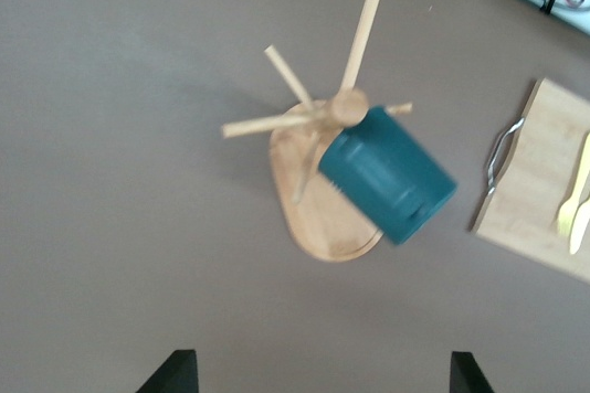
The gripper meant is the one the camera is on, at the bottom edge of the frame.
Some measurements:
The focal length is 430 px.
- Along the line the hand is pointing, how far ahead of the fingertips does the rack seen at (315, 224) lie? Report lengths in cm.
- 42 centimeters
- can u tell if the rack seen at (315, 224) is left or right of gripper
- left
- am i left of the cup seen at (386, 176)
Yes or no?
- yes
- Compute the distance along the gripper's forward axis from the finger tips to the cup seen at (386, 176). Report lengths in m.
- 0.16 meters
